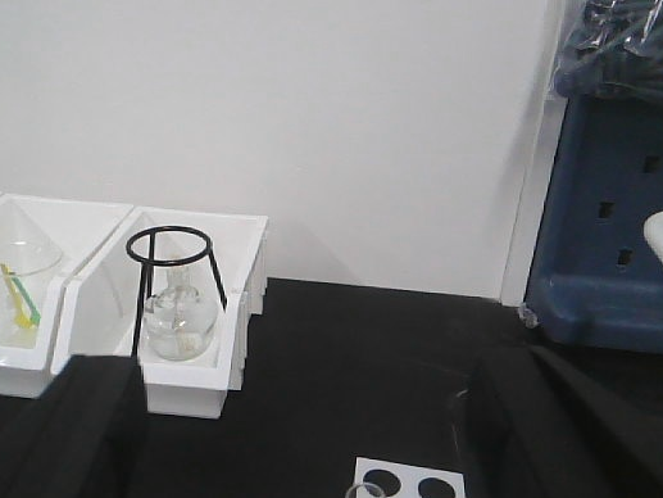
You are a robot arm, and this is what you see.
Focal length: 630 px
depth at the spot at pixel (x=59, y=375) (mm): 99
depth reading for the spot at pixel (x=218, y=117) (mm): 733
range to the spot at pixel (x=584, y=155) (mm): 695
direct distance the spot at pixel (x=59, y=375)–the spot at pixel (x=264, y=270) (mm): 667
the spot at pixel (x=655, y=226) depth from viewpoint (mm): 558
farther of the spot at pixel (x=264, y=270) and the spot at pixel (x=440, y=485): spot at pixel (x=264, y=270)
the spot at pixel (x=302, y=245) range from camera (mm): 801
